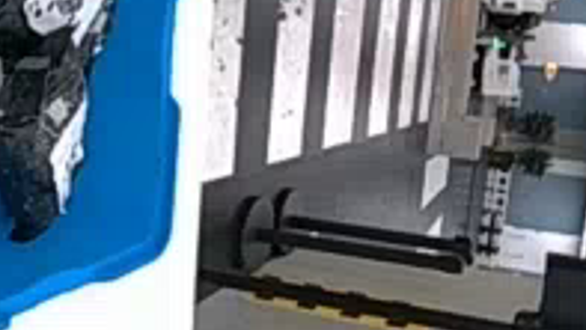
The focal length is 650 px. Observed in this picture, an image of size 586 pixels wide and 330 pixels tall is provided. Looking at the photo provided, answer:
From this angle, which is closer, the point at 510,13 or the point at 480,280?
the point at 480,280

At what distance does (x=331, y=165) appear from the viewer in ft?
12.200

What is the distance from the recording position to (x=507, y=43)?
9080 mm

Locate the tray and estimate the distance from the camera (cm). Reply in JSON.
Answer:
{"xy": [159, 81], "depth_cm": 48.5}

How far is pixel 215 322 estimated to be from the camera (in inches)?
100.55

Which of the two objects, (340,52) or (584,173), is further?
(584,173)

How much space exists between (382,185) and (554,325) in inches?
134.43

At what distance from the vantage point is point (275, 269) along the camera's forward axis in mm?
2883

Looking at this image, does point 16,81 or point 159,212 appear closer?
point 16,81

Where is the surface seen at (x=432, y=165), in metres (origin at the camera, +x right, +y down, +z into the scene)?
(1.646, 0.002, 7.428)

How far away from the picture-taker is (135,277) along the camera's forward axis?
2.013 feet

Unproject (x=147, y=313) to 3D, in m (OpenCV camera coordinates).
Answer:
(-0.140, 0.146, 0.645)

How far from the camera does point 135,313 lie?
2.042ft

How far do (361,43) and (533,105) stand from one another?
8326mm

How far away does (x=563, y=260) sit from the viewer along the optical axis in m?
1.685

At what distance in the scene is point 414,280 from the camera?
9.224ft

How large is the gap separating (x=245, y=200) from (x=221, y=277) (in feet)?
2.529

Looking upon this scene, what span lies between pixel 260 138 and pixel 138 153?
2.245 m
